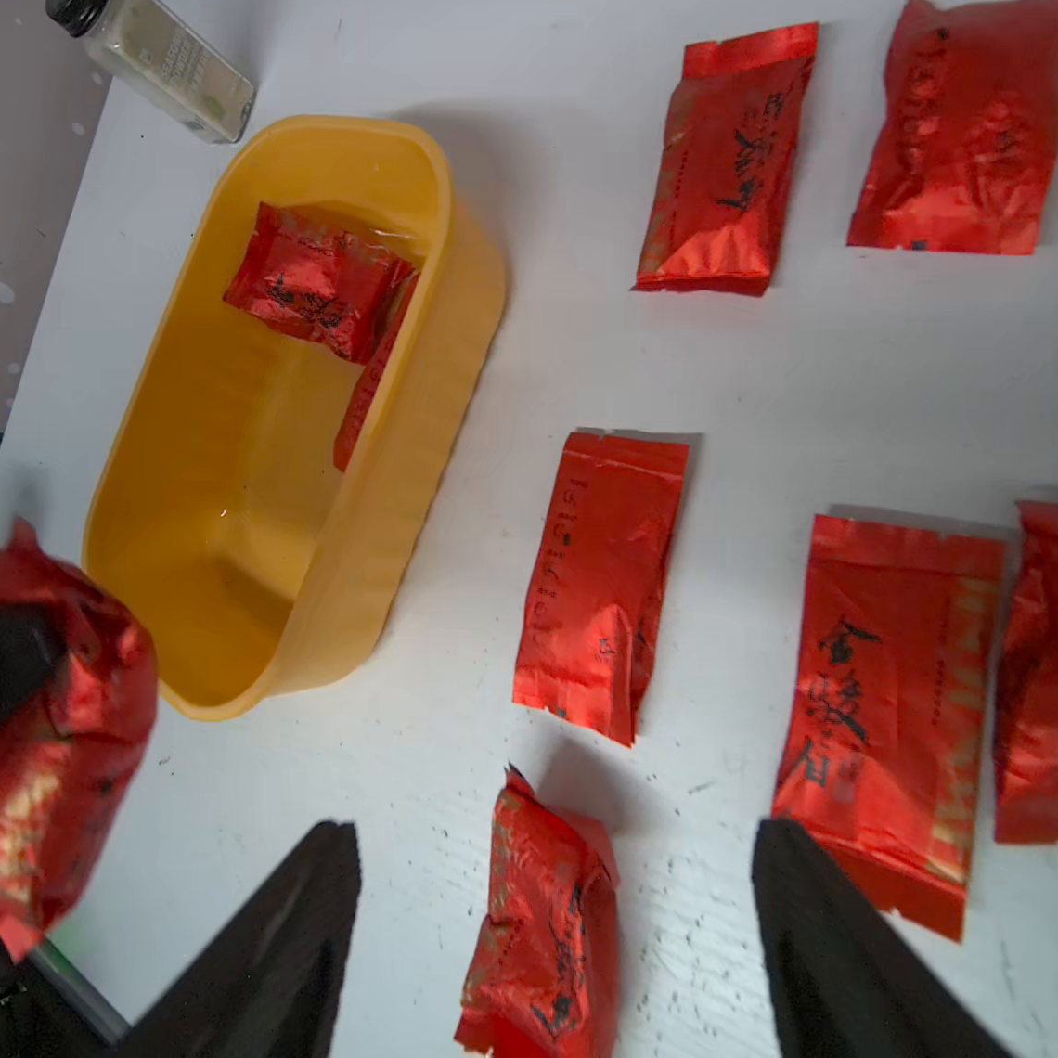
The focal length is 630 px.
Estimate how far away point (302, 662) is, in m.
0.250
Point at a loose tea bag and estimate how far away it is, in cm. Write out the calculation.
Location: (545, 916)
Edges: (487, 910), (619, 932)
Size in pixels = √((619 - 487)² + (932 - 910)²) = 134 px
Physical size ≈ 4.8 cm
Depth = focal length · physical size / size in pixels = 630 · 4.8 / 134 = 22.6 cm
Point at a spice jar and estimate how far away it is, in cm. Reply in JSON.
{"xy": [160, 39], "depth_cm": 37.2}
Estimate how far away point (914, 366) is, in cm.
21.5
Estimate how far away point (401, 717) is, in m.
0.283
